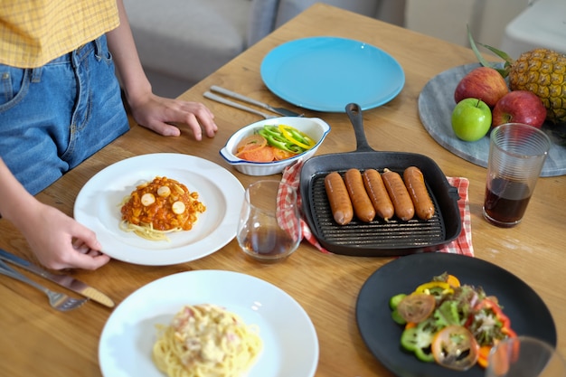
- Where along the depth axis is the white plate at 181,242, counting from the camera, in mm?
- 1418 mm
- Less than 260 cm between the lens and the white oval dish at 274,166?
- yep
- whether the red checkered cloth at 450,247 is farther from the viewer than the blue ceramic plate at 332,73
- nope
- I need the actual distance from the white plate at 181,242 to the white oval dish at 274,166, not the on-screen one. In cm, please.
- 22.2 cm
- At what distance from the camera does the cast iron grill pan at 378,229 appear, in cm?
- 146.5 cm
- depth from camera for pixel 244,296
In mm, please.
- 1328 mm
